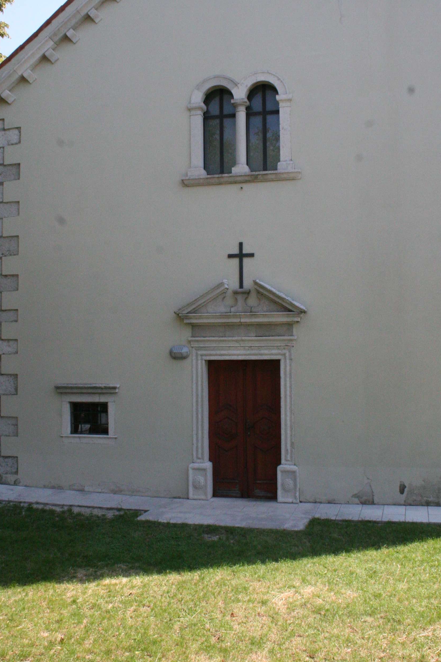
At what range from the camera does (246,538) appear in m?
8.94

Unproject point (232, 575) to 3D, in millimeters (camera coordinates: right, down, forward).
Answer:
(120, 2544, 7493)

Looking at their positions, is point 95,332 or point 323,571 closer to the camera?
point 323,571

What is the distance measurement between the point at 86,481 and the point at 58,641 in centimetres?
600

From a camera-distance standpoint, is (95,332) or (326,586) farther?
(95,332)

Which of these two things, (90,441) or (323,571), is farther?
(90,441)

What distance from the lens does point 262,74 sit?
1102 cm

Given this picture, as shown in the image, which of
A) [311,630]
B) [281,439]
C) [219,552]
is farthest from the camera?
[281,439]

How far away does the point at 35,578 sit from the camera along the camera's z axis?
7.50m

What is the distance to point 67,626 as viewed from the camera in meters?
6.21

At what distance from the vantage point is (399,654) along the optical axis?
547 centimetres

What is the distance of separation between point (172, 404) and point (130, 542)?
293 centimetres

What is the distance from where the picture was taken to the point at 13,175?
1243 cm

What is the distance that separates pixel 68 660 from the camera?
18.2 feet

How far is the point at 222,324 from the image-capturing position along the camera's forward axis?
36.5 ft

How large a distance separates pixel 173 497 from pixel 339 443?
2799mm

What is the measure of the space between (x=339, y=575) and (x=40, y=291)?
720cm

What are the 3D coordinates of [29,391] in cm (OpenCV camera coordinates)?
(-332, 104, 1218)

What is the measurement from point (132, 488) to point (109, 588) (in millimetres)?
4374

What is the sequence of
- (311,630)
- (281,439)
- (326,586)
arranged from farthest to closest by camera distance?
(281,439) → (326,586) → (311,630)

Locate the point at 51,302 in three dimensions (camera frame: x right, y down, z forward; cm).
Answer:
(-294, -50, 1208)

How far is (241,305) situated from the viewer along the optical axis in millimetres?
11061

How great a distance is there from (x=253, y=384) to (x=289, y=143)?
388cm
